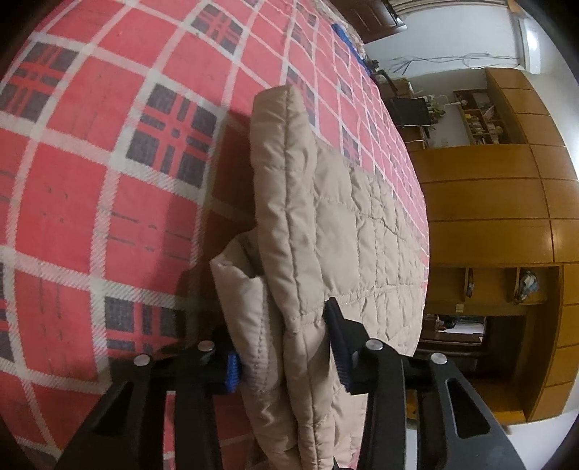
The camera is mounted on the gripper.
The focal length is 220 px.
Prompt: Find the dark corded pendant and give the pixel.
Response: This photo doesn't show any dark corded pendant.

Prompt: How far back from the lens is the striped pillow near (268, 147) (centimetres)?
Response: I don't see the striped pillow anywhere in the frame.

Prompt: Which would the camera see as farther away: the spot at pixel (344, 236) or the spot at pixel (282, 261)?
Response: The spot at pixel (344, 236), it's more distant.

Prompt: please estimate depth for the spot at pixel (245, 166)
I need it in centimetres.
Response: 12.4 centimetres.

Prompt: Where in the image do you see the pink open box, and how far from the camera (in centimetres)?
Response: There isn't a pink open box in this view.

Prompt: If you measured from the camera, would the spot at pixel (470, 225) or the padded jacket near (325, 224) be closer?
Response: Closer: the padded jacket near (325, 224)

